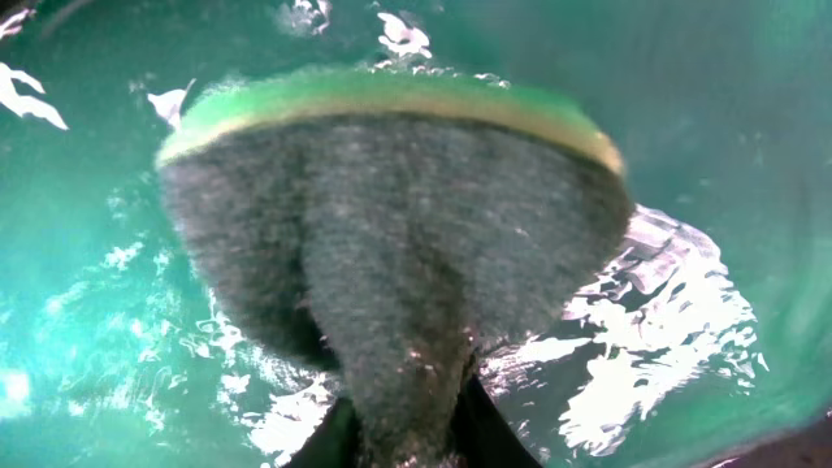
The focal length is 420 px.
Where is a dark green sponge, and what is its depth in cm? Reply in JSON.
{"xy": [399, 206], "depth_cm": 7.0}
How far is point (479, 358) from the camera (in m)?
0.093
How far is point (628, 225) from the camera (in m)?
0.081
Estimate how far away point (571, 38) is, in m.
0.064
